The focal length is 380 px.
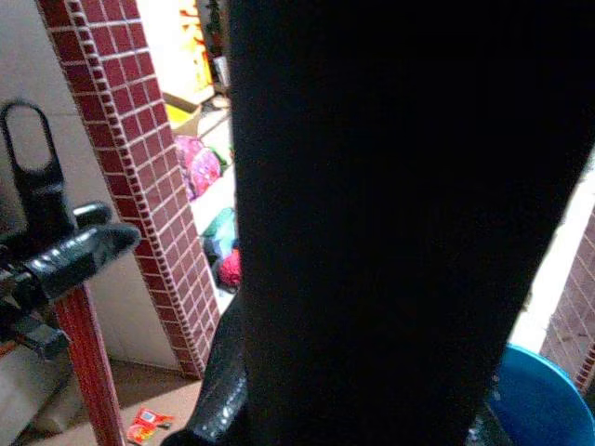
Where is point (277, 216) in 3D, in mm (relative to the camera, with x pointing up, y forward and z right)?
(0, 67, -4)

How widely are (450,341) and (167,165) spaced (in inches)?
31.38

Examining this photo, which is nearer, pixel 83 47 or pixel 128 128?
pixel 83 47

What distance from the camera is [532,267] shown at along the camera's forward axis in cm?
6.7

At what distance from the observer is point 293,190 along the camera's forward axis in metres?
0.06

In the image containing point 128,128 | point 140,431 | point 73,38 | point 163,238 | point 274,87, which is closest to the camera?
point 274,87

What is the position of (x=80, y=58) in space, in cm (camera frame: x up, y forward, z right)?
(25.1, 59.3, -34.1)

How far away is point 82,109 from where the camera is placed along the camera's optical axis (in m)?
0.64

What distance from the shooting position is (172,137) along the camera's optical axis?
0.81 m

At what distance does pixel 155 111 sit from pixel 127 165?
0.445 ft

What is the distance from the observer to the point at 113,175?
0.70 meters

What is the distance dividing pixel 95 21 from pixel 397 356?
71.5cm

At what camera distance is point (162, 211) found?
2.548 feet

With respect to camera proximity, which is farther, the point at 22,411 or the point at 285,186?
the point at 22,411

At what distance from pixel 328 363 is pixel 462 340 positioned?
0.03 metres

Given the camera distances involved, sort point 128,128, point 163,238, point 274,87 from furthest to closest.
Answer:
point 163,238 → point 128,128 → point 274,87

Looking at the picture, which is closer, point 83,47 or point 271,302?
point 271,302

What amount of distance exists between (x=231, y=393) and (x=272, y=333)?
0.053 ft

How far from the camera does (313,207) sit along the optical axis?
6.2 cm

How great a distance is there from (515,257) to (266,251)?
1.70 inches

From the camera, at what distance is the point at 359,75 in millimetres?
55

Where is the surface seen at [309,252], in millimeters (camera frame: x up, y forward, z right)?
(-6, 65, 2)

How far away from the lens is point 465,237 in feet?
0.20
